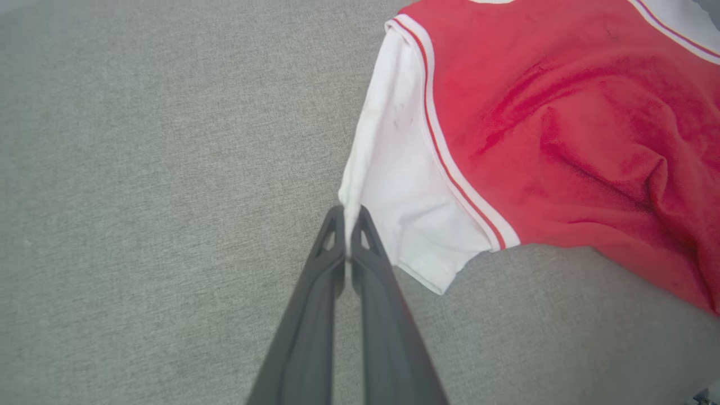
The camera is separated from the surface at (628,335) by 18.0 cm.
Of the two, the surface at (231,58) and the surface at (72,344), the one nearest the camera is the surface at (72,344).
The distance from the camera to the garment at (562,112) is 19.7 cm.
The depth gap between the surface at (459,221) and the farther surface at (256,57) is 3.6 cm.
Along the camera's viewing axis, the surface at (468,97) is 20.1 cm out.
The surface at (468,97) lies at a distance from the garment at (562,112) of about 7.0 cm.
